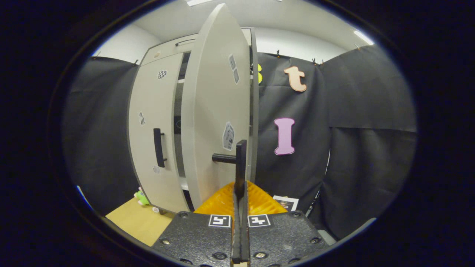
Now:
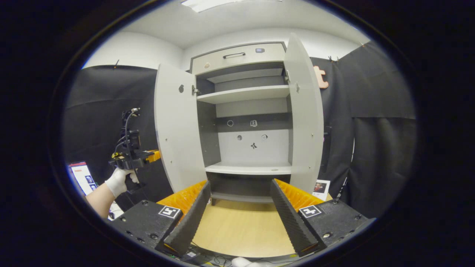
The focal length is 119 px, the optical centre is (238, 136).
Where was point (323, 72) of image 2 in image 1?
[302, 74]
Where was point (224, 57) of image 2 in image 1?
[176, 44]
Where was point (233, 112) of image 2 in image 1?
hidden
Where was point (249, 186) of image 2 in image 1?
hidden
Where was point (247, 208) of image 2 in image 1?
hidden
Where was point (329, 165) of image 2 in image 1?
[298, 178]
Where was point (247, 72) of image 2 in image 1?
hidden
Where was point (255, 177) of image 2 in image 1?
hidden
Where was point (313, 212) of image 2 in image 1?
on the gripper
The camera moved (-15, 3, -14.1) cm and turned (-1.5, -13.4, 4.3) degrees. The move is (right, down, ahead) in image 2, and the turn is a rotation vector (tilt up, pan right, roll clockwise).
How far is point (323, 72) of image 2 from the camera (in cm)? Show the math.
Match in image 1: (302, 74)
Lens distortion: too large to triangulate
Depth ~ 79.7 cm
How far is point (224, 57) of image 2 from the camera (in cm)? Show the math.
Match in image 1: (176, 44)
Lens distortion: too large to triangulate
Depth ~ 49.4 cm
